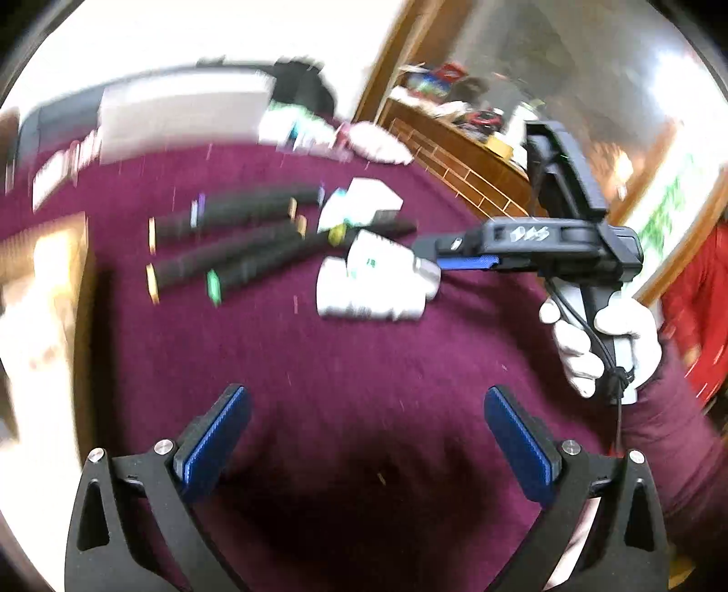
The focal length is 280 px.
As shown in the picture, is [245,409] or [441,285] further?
[441,285]

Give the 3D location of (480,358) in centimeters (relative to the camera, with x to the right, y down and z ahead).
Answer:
(10.4, 4.5, 23.2)

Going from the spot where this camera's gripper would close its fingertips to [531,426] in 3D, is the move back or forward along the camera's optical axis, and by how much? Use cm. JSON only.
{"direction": "back", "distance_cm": 5.5}

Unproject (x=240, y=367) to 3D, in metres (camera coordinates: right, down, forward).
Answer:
(-0.076, 0.036, 0.155)

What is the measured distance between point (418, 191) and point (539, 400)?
14.30 inches

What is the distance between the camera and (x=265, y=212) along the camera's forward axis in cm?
24.5

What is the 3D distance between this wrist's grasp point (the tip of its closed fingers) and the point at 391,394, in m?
0.059

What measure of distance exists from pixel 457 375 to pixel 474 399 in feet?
0.081

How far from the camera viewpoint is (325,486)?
0.128 meters

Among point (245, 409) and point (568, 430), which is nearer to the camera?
point (245, 409)

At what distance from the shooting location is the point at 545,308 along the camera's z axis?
0.181 meters

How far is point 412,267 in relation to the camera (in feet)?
0.750

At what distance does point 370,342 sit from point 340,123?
61.3cm

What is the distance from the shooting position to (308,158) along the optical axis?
0.382 metres

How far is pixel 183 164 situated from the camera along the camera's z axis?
272mm

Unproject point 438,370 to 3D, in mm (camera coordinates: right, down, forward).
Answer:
(57, 48, 208)

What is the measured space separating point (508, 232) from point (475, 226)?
1.001ft

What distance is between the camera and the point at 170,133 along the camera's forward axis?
286mm

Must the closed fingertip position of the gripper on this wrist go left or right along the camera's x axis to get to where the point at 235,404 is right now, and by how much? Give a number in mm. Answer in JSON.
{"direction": "left", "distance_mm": 49}

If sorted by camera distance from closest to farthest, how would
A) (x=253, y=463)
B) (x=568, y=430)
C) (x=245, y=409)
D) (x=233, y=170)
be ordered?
(x=245, y=409) → (x=253, y=463) → (x=568, y=430) → (x=233, y=170)

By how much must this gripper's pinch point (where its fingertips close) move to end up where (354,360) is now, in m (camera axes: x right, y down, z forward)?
(-0.007, 0.001, 0.058)

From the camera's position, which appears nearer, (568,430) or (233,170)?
(568,430)

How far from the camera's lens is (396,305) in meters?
0.212

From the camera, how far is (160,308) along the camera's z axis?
0.155 metres

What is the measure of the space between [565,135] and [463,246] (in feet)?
0.393

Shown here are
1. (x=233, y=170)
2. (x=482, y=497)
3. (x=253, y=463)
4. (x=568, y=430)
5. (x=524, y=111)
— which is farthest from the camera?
(x=524, y=111)

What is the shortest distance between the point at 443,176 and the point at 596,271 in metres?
1.004
